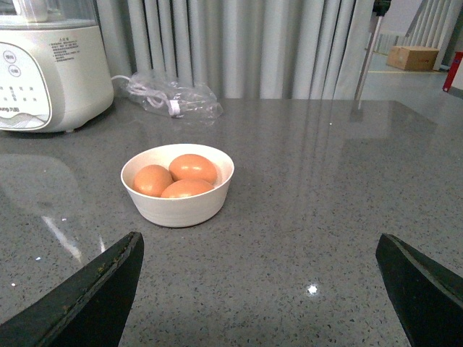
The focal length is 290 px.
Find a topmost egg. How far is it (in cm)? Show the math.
Pixel: (193, 167)
Endpoints: (169, 166), (217, 170)
Apparent span = sqrt((217 - 169)**2 + (170 - 166)**2) = 48 px
Actual span ~ 5.6 cm
Distance from the camera = focal length * actual span / apparent span = 290 * 5.6 / 48 = 33.8 cm
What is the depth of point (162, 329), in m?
0.204
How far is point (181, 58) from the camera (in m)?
0.681
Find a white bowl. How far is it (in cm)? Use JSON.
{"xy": [178, 208], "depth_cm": 26.9}
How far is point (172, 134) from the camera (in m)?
0.515
